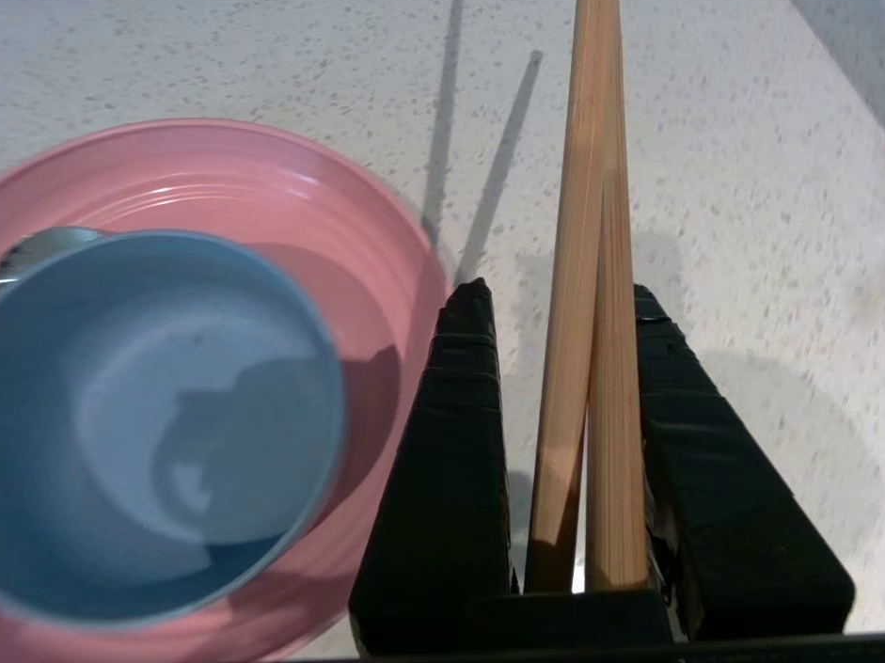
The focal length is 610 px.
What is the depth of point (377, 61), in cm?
28.4
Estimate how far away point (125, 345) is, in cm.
22.7
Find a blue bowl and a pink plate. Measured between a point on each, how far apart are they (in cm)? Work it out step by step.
Blue bowl: at (133, 438), depth ≈ 22.0 cm
Pink plate: at (233, 180), depth ≈ 24.8 cm
Offset in the image plane ≈ 10.4 cm
Depth offset = 24.8 - 22.0 = 2.8 cm
Straight-line distance = sqrt(offset in the image plane^2 + depth offset^2) = sqrt(10.4^2 + 2.8^2) = 10.8 cm
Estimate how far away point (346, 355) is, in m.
0.24
